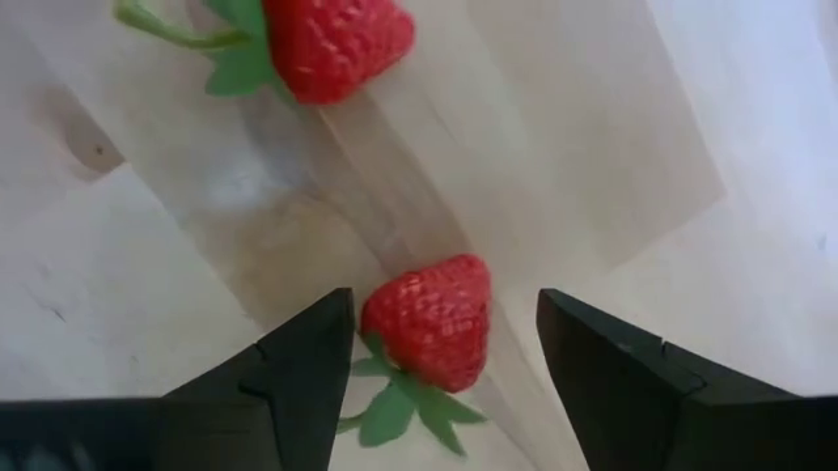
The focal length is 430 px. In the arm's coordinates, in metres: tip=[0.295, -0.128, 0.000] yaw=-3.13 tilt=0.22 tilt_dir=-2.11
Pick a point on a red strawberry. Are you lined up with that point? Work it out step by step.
Red strawberry: pixel (431, 321)
Going straight down, the gripper lands at: (458, 307)
Offset right in the picture ≈ -0.008 m
Offset up in the picture ≈ -0.001 m
Picture right, in the arm's axes = (cos(yaw), sin(yaw)) = (cos(-3.13), sin(-3.13)) = (-1.000, -0.012)
Picture up, in the arm's axes = (-sin(yaw), cos(yaw)) = (0.012, -1.000)
Move = offset right × picture right + offset up × picture up = -0.008 × (-1.000, -0.012) + (-0.001) × (0.012, -1.000) = (0.008, 0.001) m
New position = tip + move = (0.295, -0.128) + (0.008, 0.001) = (0.303, -0.127) m
Distance to move = √(0.008² + 0.001²) = 0.008 m
Lined up (within 0.02 m)? 0.008 < 0.02, so yes
